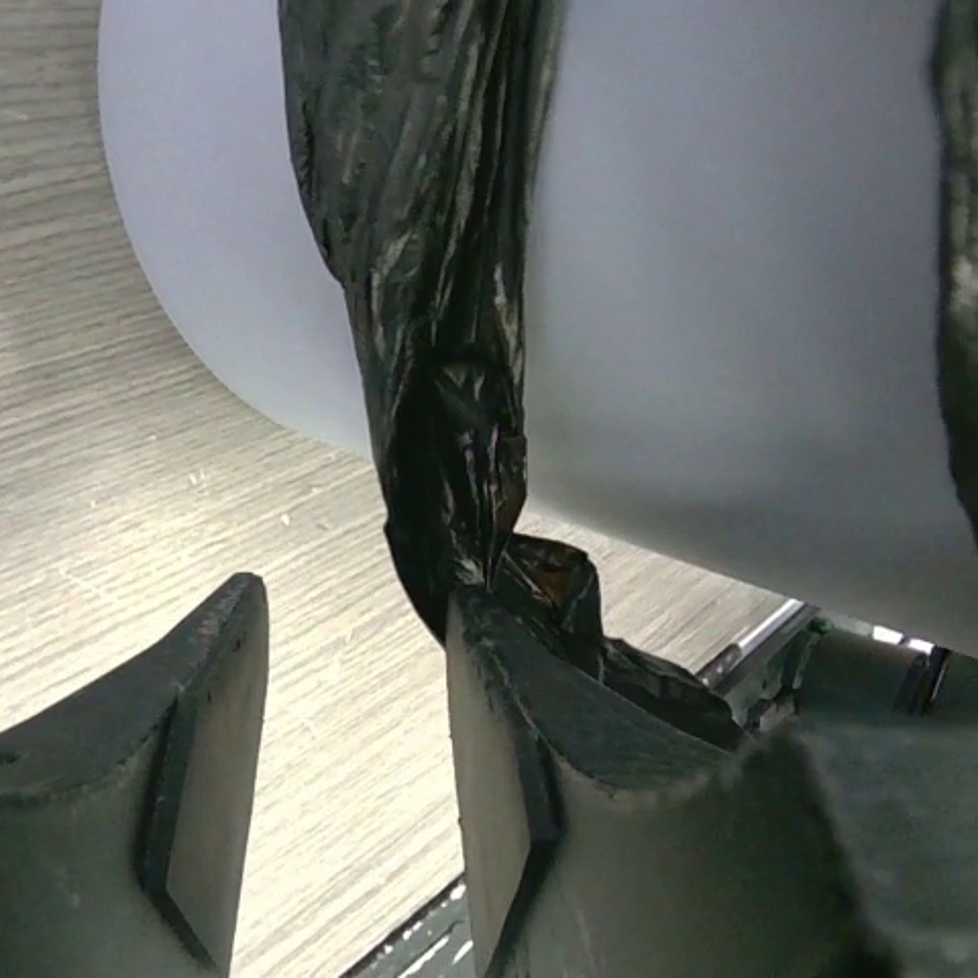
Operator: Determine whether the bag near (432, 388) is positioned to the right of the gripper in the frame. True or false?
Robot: True
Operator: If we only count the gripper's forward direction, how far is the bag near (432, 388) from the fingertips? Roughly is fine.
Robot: 9 millimetres
